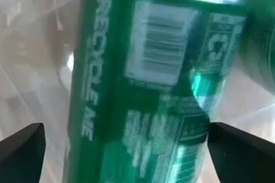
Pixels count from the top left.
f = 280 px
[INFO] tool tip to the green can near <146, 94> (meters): 0.031
